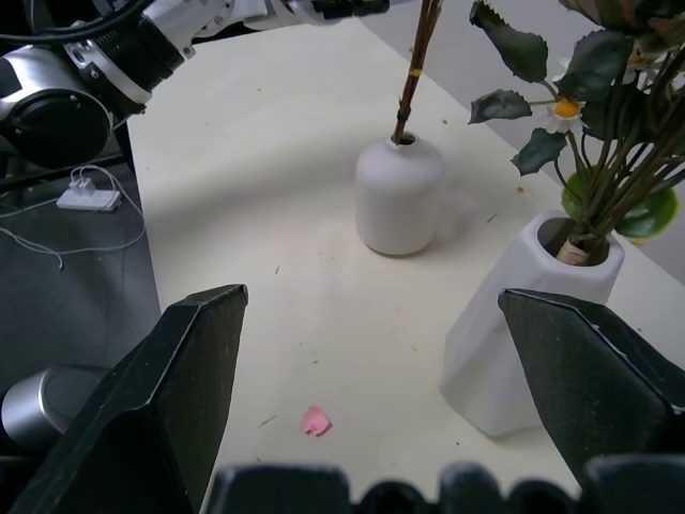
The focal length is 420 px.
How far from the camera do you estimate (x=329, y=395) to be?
11.31 inches

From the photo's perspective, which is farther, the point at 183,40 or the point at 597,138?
the point at 183,40

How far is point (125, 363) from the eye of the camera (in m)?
0.06

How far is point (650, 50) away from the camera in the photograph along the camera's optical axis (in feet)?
0.45

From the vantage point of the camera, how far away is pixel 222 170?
17.71 inches

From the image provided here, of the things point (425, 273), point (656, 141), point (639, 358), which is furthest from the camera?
point (425, 273)

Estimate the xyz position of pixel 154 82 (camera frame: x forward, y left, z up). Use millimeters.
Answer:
(315, 137, 129)

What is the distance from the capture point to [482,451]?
0.858 ft

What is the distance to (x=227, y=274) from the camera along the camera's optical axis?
36.0 cm

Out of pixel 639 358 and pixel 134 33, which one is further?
pixel 134 33

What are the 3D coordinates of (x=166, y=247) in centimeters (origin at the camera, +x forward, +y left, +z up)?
(37.9, 15.3, 0.7)

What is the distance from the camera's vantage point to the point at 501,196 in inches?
16.58

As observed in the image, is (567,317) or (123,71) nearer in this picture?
(567,317)

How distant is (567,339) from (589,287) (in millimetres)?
121

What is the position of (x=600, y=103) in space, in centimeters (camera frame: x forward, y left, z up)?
(16.1, -10.1, 5.9)

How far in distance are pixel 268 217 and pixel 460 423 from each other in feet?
0.80

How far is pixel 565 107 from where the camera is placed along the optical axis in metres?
0.17

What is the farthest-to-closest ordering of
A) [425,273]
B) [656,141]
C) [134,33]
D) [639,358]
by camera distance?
[425,273], [134,33], [656,141], [639,358]

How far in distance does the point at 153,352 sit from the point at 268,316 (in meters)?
0.27

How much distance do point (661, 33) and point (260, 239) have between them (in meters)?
0.31

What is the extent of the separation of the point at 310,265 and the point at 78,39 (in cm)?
22.8

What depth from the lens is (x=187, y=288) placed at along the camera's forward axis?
348 mm

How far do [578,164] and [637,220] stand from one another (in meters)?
0.03
